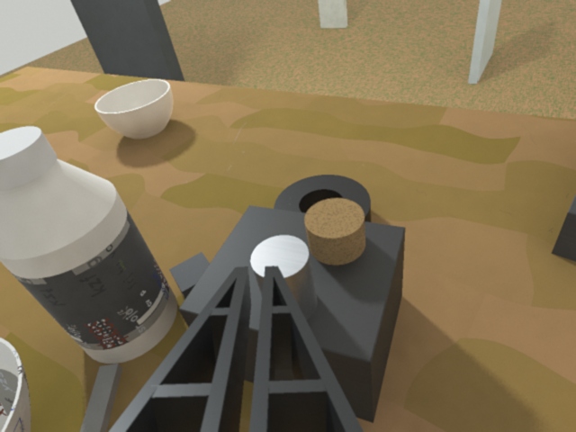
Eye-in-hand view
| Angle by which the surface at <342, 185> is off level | 0 deg |
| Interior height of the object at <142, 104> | 1.3 in |
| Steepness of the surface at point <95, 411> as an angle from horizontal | 0 deg |
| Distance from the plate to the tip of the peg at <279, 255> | 1.2 in |
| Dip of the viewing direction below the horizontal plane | 40 deg |
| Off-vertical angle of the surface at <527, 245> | 90 deg |
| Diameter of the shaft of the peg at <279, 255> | 0.9 in |
